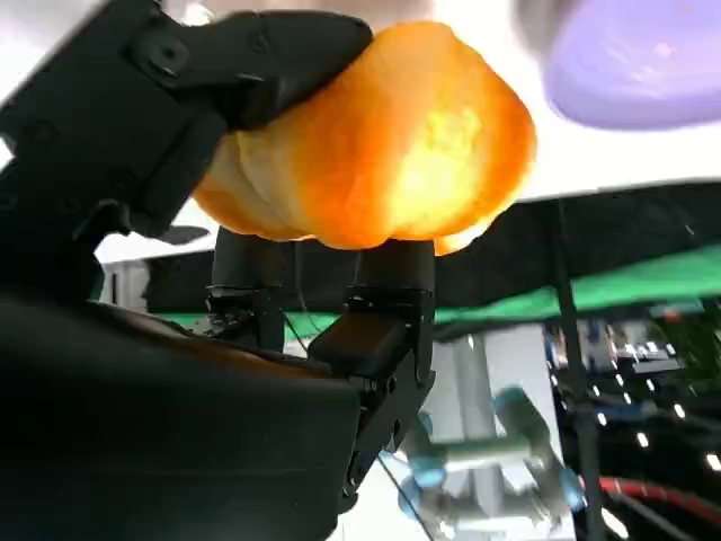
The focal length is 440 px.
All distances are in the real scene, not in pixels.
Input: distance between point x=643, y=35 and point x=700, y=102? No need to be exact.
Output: 68 millimetres
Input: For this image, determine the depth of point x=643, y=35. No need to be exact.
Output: 178 millimetres
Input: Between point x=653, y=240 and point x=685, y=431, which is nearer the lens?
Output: point x=653, y=240
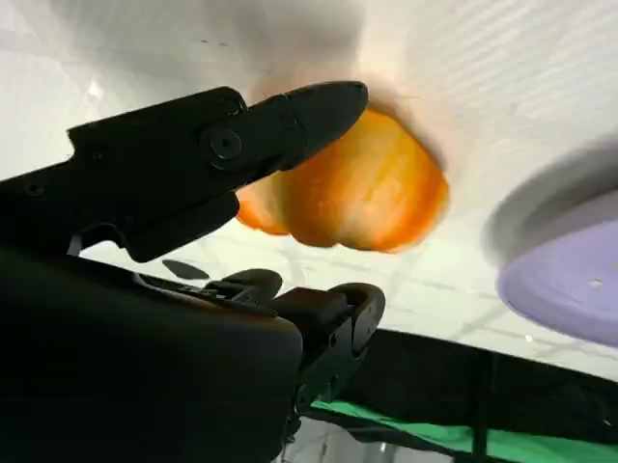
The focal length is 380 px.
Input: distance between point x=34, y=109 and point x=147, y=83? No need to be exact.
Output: 88 millimetres
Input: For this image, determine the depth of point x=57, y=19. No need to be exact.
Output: 143 millimetres
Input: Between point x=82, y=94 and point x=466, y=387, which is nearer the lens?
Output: point x=82, y=94
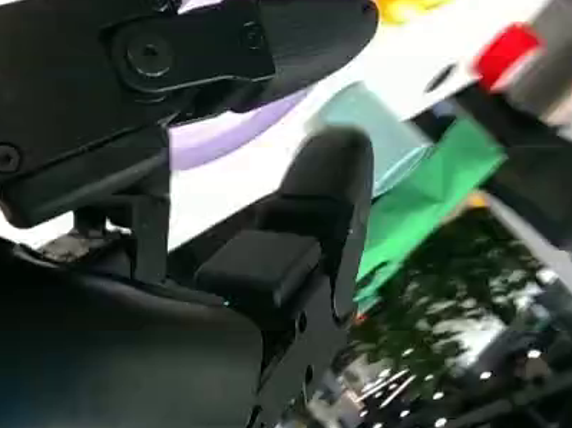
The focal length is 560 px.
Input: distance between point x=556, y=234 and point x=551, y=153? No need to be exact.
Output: 233 millimetres
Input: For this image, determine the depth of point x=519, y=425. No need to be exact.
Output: 4759 millimetres
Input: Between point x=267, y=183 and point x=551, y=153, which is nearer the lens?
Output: point x=267, y=183
